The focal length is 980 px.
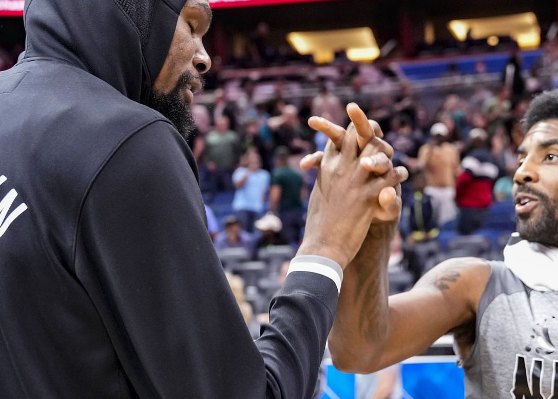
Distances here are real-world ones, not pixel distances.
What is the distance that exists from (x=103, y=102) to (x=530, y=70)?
16.7 metres

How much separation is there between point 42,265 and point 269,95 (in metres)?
16.6

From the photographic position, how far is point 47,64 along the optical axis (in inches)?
56.8

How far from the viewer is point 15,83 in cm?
142

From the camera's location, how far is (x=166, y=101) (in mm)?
1553

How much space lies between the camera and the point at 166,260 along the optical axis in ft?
4.17

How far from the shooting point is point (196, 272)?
4.21 feet

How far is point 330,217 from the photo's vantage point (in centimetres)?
159

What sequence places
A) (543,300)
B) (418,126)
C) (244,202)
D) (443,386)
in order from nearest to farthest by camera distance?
(543,300) < (443,386) < (244,202) < (418,126)

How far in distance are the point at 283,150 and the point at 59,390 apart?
382 inches

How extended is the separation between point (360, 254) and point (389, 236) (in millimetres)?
101

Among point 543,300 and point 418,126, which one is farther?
point 418,126

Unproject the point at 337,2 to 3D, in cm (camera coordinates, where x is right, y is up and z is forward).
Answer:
(145, 489, 2455)

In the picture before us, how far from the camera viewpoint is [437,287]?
2.48 m

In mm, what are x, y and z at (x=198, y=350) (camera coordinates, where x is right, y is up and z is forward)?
(-104, -195, 1258)

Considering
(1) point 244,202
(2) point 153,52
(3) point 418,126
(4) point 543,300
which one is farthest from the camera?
(3) point 418,126

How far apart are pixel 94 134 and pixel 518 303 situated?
1.51m

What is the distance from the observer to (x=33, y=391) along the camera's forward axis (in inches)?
50.0

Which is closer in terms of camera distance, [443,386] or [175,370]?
[175,370]

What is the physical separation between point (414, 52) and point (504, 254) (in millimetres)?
20859

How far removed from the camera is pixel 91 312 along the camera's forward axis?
50.9 inches

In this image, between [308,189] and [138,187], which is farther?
[308,189]

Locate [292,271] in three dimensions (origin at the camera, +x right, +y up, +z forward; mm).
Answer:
(21, -110, 1498)
